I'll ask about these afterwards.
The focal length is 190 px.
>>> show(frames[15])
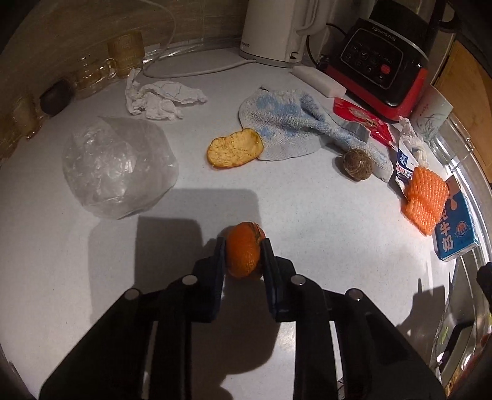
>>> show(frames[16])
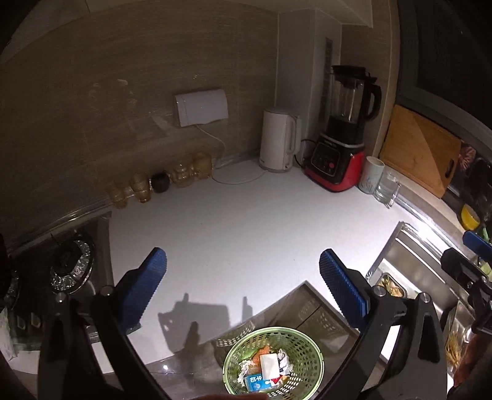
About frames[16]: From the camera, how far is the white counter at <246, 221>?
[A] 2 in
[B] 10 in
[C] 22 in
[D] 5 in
C
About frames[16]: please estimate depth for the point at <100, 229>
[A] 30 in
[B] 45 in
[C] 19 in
C
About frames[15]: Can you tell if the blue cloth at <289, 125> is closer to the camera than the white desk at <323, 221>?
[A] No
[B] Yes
A
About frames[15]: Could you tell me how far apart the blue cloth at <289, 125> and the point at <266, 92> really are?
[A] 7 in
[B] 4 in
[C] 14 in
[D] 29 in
B
